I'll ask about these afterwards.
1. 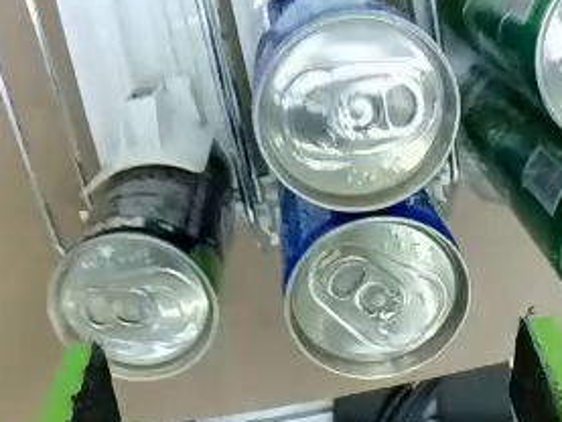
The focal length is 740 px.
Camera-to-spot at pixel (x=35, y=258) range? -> 13.8 in
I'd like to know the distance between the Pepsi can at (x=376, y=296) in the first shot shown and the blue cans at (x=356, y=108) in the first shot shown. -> 2.1 in
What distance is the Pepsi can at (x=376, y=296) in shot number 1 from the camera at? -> 7.8 in
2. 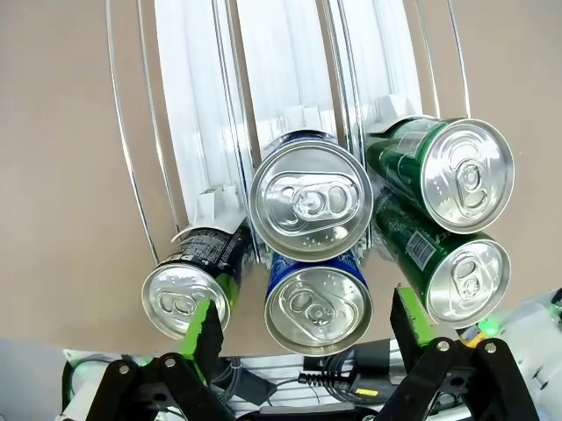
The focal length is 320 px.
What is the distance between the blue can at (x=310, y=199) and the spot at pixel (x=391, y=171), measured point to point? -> 2.7 in
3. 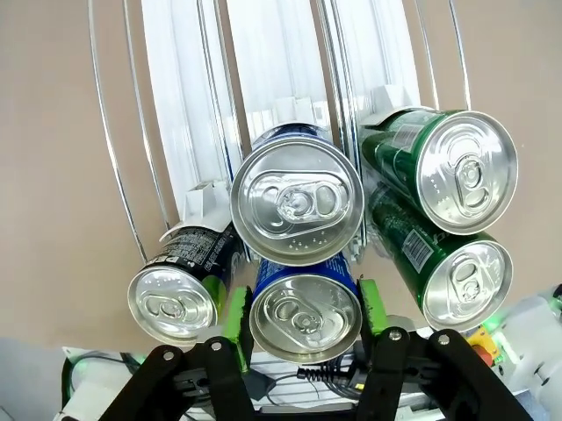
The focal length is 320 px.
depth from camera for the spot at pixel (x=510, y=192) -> 4.4 in
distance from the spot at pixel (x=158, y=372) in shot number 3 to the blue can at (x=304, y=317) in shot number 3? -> 2.6 in
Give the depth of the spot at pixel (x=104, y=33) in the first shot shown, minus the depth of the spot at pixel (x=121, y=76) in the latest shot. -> 2.6 in
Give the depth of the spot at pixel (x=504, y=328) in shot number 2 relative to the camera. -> 18.0 in
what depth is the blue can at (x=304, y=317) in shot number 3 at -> 5.3 in
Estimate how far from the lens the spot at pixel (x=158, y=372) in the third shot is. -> 3.8 in
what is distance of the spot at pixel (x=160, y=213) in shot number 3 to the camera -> 10.9 in
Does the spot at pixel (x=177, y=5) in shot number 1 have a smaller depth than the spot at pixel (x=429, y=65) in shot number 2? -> nope
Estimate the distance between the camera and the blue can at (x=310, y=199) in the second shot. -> 5.0 in
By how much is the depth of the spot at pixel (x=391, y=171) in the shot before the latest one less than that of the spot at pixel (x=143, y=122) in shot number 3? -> 3.1 in
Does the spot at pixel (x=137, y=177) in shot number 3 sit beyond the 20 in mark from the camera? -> nope
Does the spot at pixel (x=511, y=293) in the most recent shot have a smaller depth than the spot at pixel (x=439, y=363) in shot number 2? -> nope
